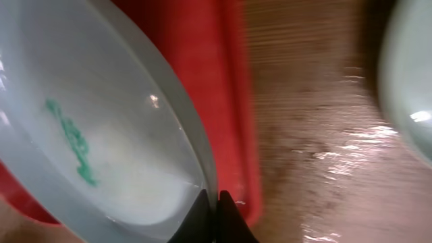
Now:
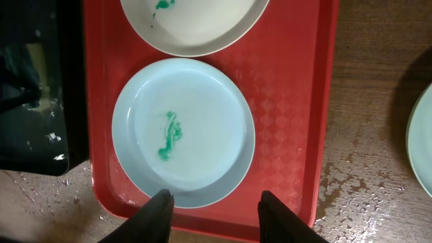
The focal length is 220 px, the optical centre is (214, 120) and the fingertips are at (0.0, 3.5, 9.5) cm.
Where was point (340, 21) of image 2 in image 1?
out of view
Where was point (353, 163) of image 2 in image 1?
[305, 121]
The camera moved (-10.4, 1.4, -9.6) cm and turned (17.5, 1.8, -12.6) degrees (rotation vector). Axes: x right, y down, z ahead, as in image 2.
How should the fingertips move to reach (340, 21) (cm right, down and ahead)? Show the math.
In image 1: out of view, so can't triangulate
Estimated depth ≈ 23.4 cm
Right of the camera ≈ 13.6 cm
Down from the camera ≈ -10.7 cm
From the fingertips = (right, down, depth) − fingertips = (13.6, -10.7, 23.4) − (0.0, 3.5, 9.5) = (13.6, -14.2, 13.9) cm
Between the fingers? no
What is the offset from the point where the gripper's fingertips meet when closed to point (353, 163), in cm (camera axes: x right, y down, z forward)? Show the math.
In image 1: (305, 121)
Lens distortion: small
Without the rotation = (305, 121) rotated by (-17.5, -1.8, 12.6) degrees = (292, 210)
Parallax in x = 292 − 353 = -61 px
Pixels from centre = 292 − 214 = 78 px
Depth = (focal length × move right − pixels from centre × move ahead) ÷ parallax = (220 × (-10.4) − 78 × (-9.6)) ÷ (-61) = (-2288 − (-748.8)) ÷ (-61) = -1539.2 ÷ (-61) = 25.2 cm
Right of the camera ≈ 16.2 cm
Down from the camera ≈ 4.9 cm
From the fingertips = (right, down, depth) − fingertips = (16.2, 4.9, 25.2) − (0.0, 3.5, 9.5) = (16.2, 1.4, 15.7) cm
Between the fingers? no
